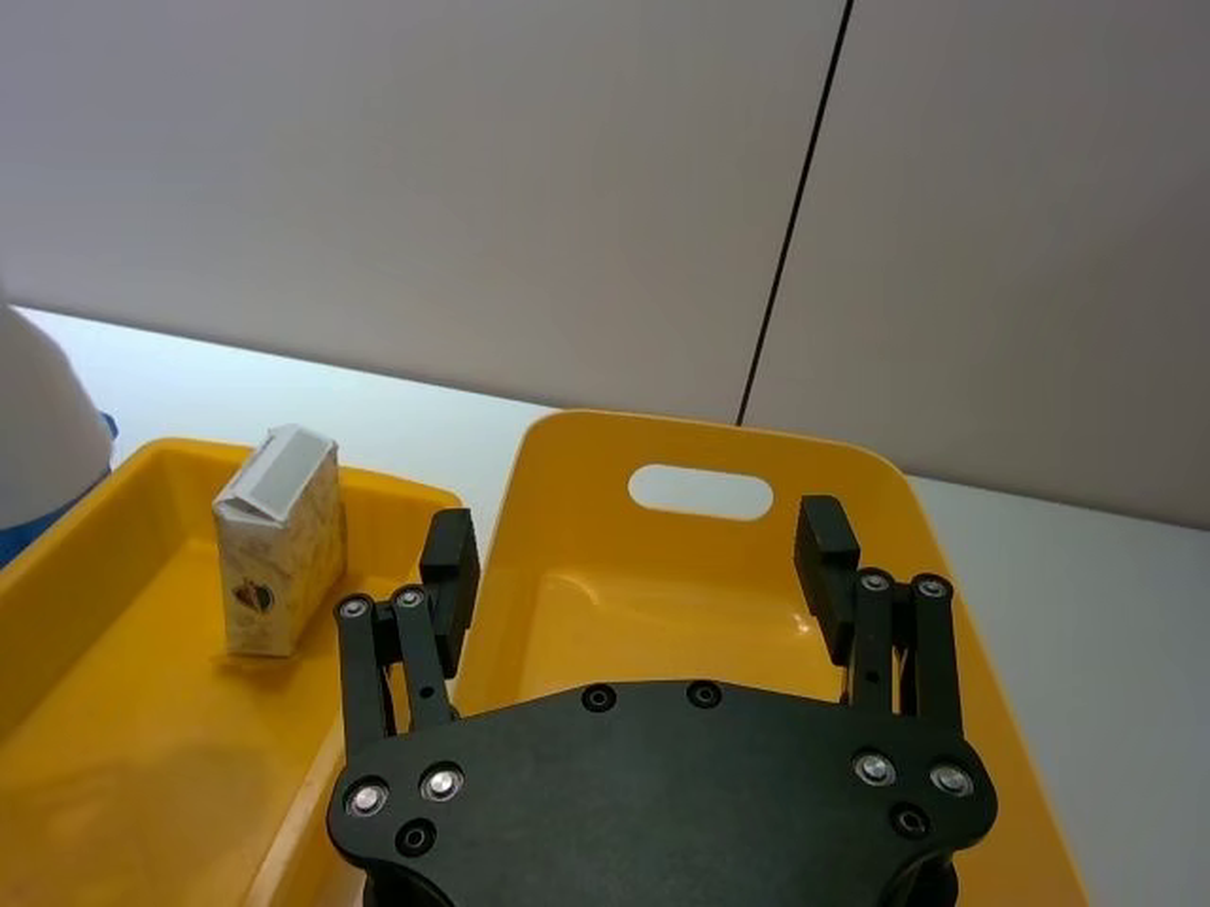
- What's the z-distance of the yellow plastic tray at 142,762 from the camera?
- 33.4 cm.
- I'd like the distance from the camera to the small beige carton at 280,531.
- 32.6 cm.
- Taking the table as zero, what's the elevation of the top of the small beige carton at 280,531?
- 11.8 cm.
